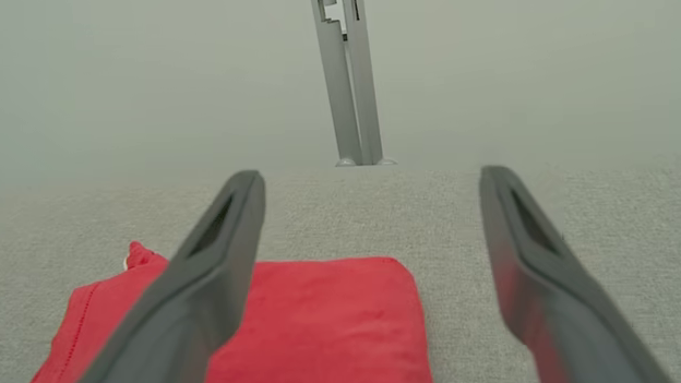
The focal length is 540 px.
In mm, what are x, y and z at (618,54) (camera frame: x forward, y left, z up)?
(730, -391, 192)

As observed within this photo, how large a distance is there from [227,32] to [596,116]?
58.1 cm

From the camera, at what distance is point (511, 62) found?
30.20 inches

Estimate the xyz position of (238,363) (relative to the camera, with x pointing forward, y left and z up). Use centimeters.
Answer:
(26.7, 4.8, -8.2)

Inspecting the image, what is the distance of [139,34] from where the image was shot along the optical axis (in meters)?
0.882

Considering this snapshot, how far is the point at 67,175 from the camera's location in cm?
104.4

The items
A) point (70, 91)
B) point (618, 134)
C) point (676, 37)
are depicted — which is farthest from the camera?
point (70, 91)

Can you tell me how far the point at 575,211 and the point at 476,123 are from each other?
431 millimetres

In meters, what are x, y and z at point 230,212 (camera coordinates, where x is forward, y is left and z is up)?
(0.099, 0.020, -0.004)

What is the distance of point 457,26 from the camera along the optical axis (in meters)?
0.758

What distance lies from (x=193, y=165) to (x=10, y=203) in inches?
15.28

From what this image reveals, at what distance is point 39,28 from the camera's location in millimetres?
917

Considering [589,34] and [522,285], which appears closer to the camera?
[522,285]

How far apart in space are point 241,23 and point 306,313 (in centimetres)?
65.8

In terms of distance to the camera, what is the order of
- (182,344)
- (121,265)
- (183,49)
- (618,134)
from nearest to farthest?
(182,344) → (121,265) → (618,134) → (183,49)

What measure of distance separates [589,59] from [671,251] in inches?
18.56

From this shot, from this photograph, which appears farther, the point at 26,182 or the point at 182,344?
the point at 26,182

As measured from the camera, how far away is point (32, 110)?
3.283 ft

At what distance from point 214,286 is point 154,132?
3.080 ft

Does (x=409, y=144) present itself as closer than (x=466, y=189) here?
No

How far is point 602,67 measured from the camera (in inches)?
29.27

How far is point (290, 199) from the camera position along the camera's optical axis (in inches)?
19.70

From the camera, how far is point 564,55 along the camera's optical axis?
745 millimetres
